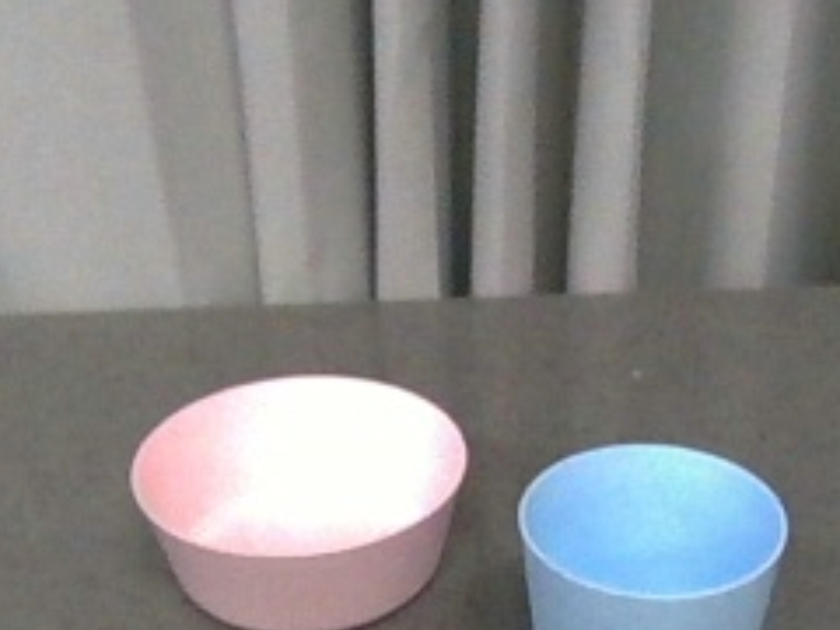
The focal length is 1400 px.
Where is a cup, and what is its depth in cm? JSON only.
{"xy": [652, 540], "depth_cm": 44.7}
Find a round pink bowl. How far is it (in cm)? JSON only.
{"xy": [295, 495], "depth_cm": 56.0}
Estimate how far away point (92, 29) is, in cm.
65.5
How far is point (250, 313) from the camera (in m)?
0.723
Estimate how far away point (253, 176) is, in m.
0.694
